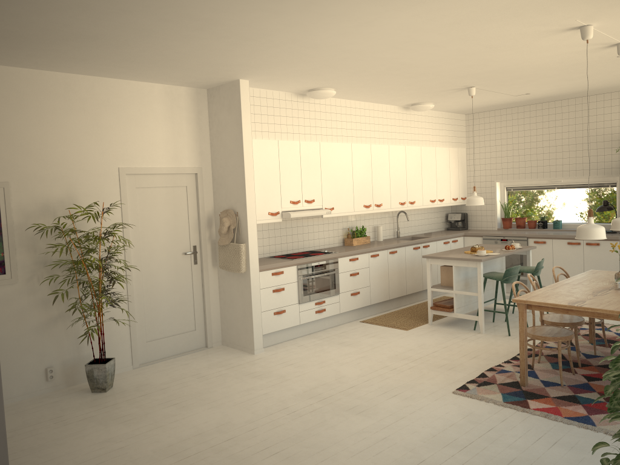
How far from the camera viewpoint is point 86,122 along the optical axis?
5.07 meters

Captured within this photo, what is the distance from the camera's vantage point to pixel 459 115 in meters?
9.05

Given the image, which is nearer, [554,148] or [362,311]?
[362,311]

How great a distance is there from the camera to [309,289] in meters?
6.33

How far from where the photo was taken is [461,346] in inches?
223

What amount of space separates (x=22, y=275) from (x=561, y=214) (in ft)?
24.3

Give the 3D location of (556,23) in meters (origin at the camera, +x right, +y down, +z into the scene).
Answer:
(1.89, -1.57, 4.12)

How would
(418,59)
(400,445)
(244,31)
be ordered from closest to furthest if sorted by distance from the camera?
(400,445), (244,31), (418,59)

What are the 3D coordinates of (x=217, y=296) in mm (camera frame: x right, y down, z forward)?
(-1054, 774, 6128)

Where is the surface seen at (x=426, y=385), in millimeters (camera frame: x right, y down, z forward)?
(999, 1349, 4601)

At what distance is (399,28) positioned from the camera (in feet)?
13.2

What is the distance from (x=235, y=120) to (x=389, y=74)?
169cm

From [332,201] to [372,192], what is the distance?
82 centimetres

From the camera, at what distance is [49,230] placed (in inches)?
191

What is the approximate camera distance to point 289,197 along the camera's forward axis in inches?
253

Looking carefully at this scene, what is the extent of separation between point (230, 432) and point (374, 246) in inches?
154

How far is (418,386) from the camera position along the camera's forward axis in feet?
15.1

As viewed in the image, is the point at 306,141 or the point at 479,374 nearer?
the point at 479,374

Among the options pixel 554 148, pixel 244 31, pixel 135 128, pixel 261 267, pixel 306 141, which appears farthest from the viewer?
pixel 554 148

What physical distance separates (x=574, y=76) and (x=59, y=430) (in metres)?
6.36

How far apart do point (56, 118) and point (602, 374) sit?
5.35 m

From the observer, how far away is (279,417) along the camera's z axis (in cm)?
410

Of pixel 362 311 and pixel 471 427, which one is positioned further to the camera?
pixel 362 311
